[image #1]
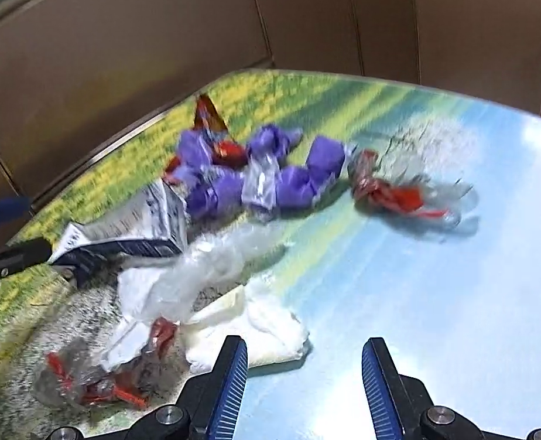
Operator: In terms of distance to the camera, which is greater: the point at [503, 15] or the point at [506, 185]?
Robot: point at [503, 15]
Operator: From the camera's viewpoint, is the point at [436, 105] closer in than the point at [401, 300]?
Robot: No
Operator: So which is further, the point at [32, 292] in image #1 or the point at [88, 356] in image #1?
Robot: point at [32, 292] in image #1
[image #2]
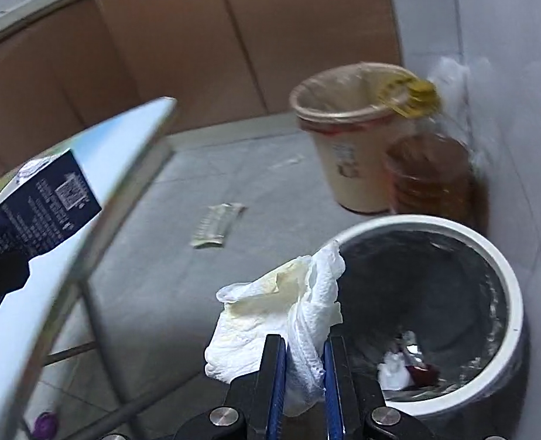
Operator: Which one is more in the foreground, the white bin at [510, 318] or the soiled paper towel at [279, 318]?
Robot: soiled paper towel
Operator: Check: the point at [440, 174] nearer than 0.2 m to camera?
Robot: No
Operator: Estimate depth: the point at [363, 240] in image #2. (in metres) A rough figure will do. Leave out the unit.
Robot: 0.43
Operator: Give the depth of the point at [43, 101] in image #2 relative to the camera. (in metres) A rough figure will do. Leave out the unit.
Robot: 0.85
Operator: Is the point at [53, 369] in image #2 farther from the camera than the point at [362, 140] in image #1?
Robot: Yes
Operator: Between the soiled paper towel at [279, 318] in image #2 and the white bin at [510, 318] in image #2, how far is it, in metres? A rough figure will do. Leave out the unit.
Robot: 0.28
